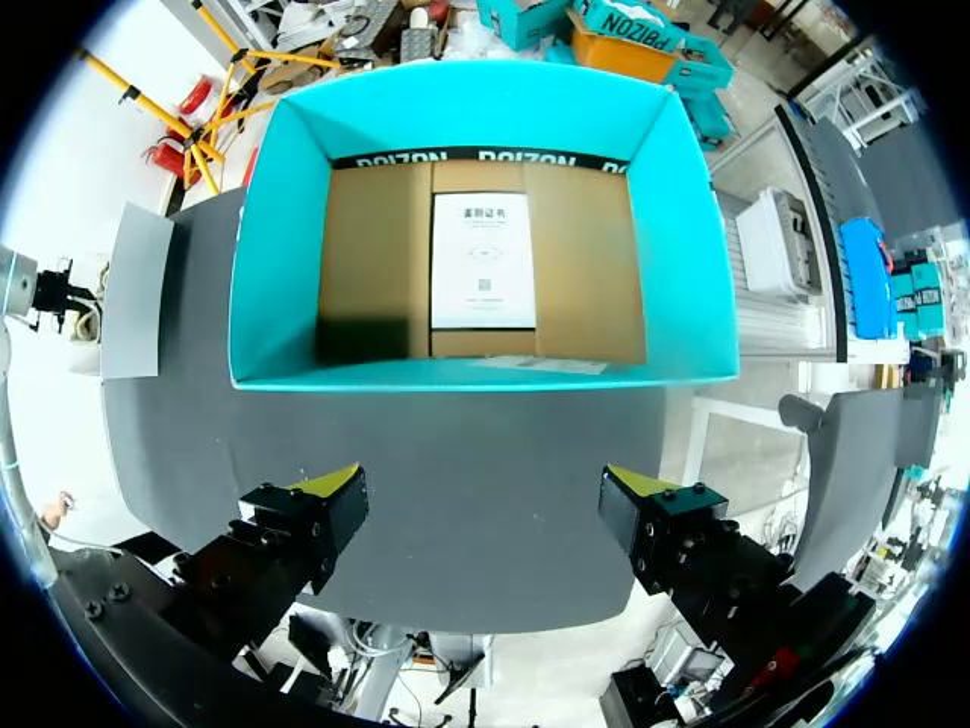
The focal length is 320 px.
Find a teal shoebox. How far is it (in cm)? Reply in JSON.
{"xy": [487, 93], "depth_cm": 23.1}
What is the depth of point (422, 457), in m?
0.349
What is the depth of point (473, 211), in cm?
34.4
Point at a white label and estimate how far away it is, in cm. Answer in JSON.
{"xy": [482, 258], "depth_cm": 34.5}
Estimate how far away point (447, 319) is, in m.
0.345
